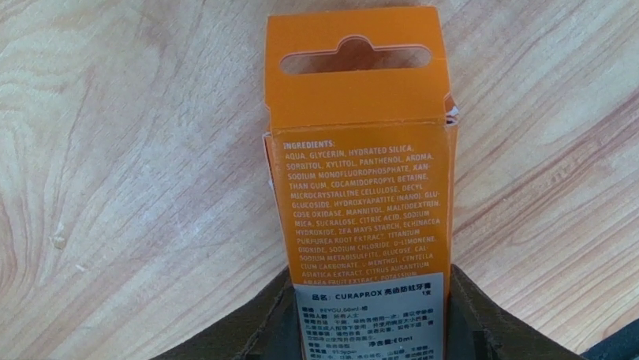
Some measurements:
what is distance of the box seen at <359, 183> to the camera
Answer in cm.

roughly 10.1cm

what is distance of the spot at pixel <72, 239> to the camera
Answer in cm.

roughly 15.3cm

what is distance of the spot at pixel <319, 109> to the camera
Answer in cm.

roughly 9.9cm

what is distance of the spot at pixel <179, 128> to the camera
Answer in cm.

roughly 13.6cm

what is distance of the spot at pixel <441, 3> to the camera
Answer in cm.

roughly 11.7cm

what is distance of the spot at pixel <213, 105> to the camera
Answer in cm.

roughly 13.2cm

